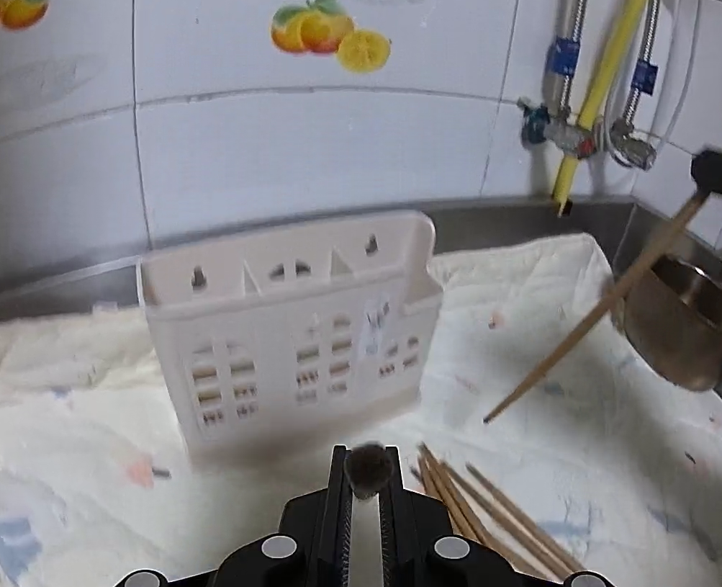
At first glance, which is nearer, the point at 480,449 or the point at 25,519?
the point at 25,519

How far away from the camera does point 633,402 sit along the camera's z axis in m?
0.373

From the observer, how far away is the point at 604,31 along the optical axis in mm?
391

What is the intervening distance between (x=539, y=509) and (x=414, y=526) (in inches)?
9.78

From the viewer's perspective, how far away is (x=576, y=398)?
14.69 inches

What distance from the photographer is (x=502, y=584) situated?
0.201 ft

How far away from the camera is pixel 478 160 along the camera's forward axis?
0.431 m

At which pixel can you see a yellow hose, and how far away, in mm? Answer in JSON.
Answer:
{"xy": [620, 40], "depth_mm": 359}

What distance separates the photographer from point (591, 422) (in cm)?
34.8

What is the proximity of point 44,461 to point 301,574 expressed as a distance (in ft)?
0.975

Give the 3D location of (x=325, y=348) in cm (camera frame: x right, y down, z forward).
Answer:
(-2.1, 3.3, 26.1)

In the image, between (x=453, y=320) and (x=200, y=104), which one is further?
(x=453, y=320)

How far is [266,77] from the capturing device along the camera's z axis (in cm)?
29.8

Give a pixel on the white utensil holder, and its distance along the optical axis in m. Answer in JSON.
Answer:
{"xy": [290, 330], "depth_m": 0.239}

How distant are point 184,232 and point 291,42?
0.554ft

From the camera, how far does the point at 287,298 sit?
225 mm

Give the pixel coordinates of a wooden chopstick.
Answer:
[368,469]

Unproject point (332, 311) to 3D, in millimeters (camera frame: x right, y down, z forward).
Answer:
(-16, 10, 245)

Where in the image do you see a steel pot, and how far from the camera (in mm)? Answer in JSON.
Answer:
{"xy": [686, 330], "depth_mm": 368}

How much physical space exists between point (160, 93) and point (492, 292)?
377 millimetres

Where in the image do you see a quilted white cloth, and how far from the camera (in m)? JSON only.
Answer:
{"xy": [577, 430], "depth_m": 0.340}

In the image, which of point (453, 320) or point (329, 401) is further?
point (453, 320)
